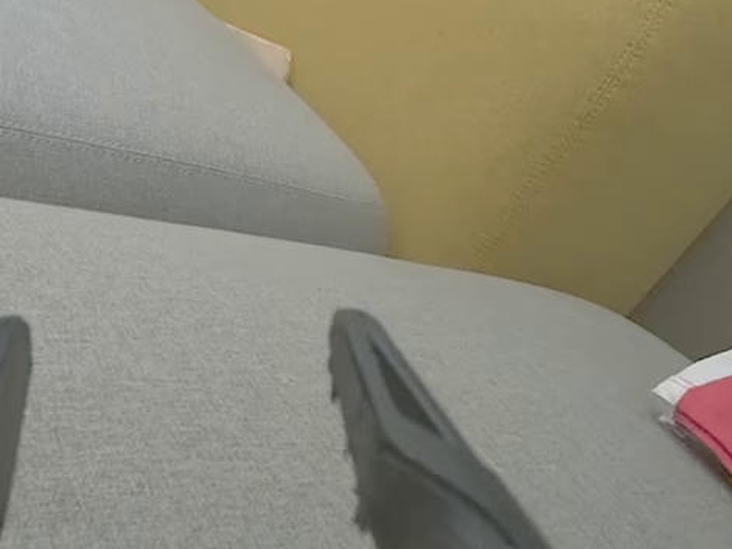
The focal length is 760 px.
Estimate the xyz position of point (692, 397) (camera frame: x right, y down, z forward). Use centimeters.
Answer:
(17.9, 6.9, 48.2)

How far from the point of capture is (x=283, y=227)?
26.12 inches

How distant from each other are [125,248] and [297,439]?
13.5 cm

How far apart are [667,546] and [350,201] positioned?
0.435 meters

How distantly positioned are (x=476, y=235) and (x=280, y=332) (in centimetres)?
47.0

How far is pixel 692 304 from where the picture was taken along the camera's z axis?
951 mm

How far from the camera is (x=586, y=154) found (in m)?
0.749

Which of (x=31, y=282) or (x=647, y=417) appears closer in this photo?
(x=31, y=282)

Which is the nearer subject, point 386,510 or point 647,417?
point 386,510

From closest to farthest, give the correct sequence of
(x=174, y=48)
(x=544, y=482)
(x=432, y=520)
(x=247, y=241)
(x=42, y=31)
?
(x=432, y=520), (x=544, y=482), (x=247, y=241), (x=42, y=31), (x=174, y=48)

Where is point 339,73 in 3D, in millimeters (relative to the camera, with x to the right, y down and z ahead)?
(-33, -240, 928)

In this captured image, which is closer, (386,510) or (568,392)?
(386,510)

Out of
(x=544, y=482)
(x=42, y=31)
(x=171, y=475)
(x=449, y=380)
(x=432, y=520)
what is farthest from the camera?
(x=42, y=31)

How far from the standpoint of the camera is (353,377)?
0.313 ft

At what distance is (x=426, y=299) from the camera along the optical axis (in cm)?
47.9

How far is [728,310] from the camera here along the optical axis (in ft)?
3.034

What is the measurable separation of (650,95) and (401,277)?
0.359m

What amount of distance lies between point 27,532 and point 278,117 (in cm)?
59.6

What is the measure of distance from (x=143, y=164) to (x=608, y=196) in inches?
17.88

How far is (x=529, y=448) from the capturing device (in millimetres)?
366

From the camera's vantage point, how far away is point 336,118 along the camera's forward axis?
91.9 cm

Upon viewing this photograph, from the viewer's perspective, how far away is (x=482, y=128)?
77.6cm

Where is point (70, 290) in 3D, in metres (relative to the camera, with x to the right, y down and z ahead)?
(-0.115, 0.006, 0.285)
